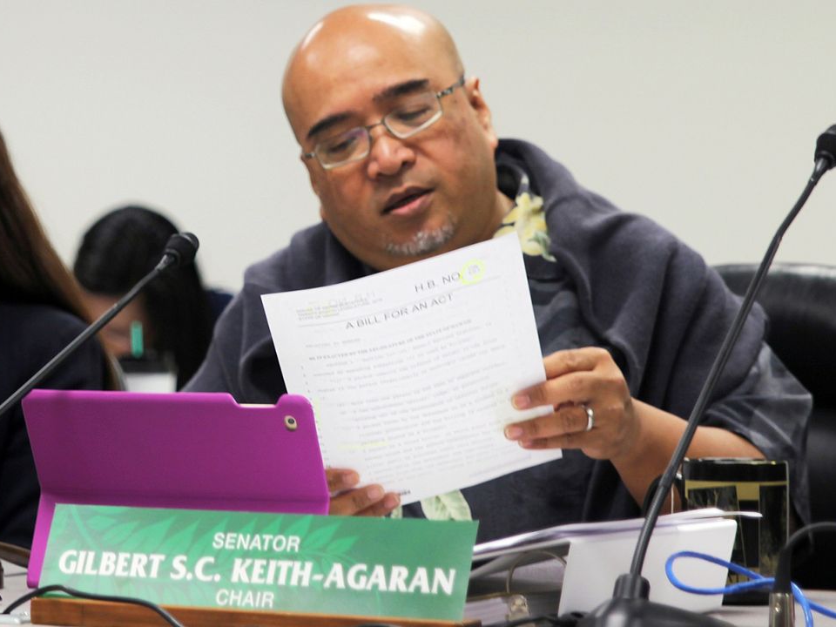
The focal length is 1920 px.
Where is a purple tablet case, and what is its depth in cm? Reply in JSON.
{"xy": [171, 455], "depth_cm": 142.2}
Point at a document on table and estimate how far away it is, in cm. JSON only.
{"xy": [418, 367], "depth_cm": 142.6}
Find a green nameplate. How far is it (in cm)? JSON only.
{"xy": [264, 562], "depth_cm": 132.2}
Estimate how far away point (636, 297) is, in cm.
195.6
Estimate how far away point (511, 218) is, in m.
2.133
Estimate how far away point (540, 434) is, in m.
1.477
